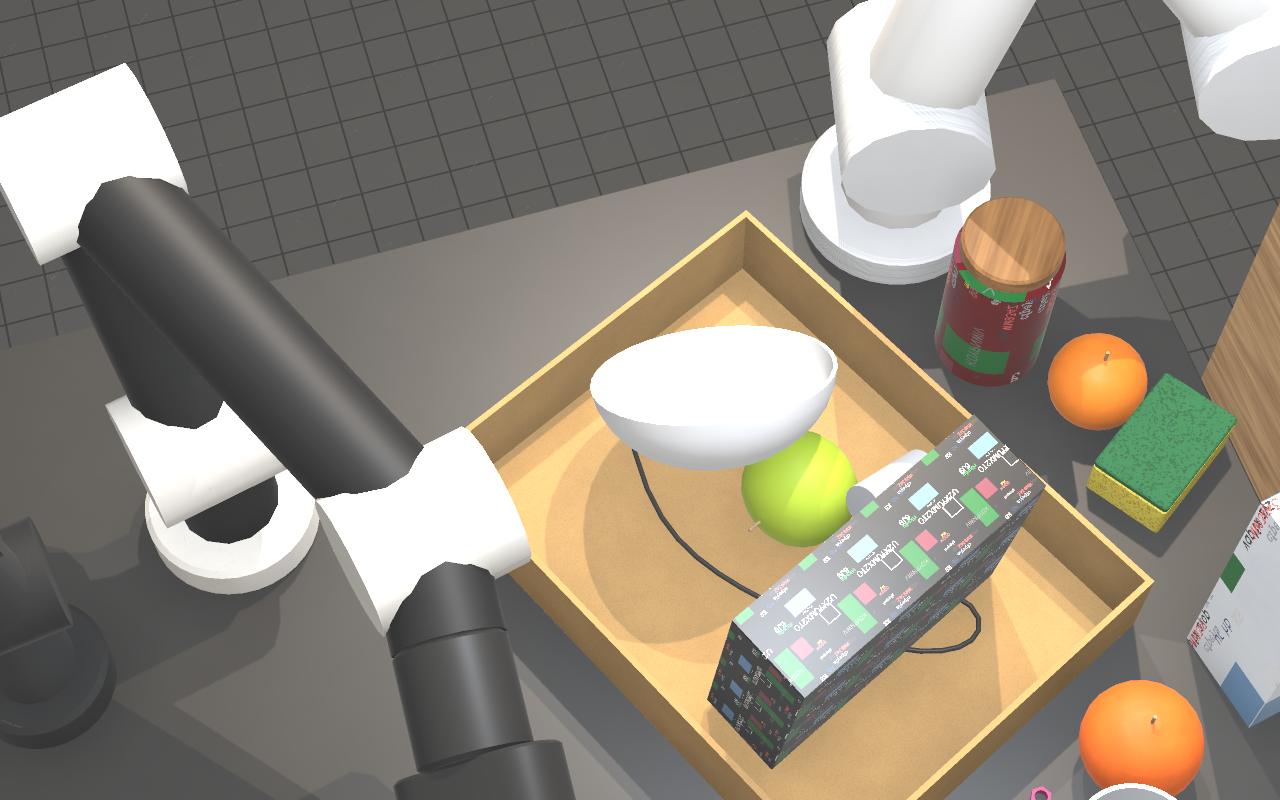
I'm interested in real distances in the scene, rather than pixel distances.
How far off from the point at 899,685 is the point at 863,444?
18.8cm

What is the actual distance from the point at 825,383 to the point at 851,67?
245 mm

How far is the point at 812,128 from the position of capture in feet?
9.276

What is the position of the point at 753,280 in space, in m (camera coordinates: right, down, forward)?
(0.086, -0.091, 1.715)

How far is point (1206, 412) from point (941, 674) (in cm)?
27.3

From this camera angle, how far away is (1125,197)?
2776 millimetres

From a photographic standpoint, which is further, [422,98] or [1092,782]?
[422,98]

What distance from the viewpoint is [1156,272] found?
2.725 metres

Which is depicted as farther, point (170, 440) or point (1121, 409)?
point (1121, 409)

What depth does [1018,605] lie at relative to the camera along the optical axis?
1.587 meters

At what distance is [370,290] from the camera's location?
5.628 ft

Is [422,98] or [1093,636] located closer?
[1093,636]

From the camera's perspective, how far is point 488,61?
287.9cm

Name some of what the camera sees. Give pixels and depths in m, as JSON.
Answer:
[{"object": "bowl", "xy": [715, 392], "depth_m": 1.620}, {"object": "jar", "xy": [1000, 291], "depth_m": 1.558}]

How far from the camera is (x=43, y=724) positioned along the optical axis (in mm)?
1515

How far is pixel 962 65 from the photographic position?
4.987 feet

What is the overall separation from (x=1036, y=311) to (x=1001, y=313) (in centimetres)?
2.6

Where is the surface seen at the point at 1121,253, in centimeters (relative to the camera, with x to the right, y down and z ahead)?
(36.8, -11.2, 172.8)
